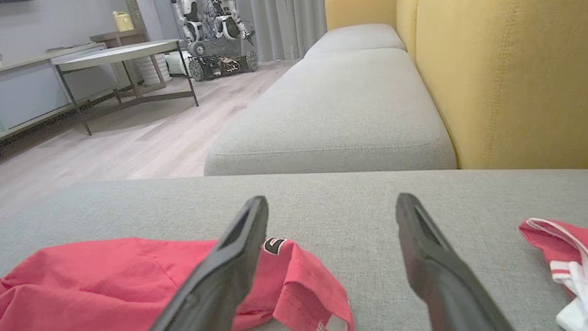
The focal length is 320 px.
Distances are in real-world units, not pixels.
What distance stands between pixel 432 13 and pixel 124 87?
9.160ft

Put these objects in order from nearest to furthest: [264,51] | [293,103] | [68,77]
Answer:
1. [293,103]
2. [68,77]
3. [264,51]

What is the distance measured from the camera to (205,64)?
11.073ft

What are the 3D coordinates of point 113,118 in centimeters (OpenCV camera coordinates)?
(-136.1, -35.6, 256.1)

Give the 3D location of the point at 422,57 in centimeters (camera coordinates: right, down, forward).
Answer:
(49.4, -41.5, 119.8)

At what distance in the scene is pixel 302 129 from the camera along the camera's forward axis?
72.3 cm

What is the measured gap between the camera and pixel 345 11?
2779mm

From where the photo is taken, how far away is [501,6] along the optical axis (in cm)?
46.5

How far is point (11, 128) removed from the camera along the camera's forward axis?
2.089 m

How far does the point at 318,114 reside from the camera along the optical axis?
762mm

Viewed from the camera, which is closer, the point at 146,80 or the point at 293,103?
the point at 293,103

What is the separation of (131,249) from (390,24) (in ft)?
9.198

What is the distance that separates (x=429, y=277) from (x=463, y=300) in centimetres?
1.1

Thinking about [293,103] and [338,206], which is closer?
[338,206]

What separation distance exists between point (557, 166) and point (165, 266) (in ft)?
2.032

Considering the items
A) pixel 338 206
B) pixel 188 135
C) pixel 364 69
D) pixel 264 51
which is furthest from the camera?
pixel 264 51

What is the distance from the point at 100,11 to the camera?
3.139 m

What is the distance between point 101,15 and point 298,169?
11.060 feet

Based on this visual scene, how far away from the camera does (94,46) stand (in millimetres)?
2746

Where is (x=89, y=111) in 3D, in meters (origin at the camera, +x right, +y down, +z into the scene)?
(-1.725, -0.453, 2.874)

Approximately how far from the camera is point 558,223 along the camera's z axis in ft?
0.839

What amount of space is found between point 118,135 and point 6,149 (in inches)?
33.32

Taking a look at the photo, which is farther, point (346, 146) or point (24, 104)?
point (24, 104)
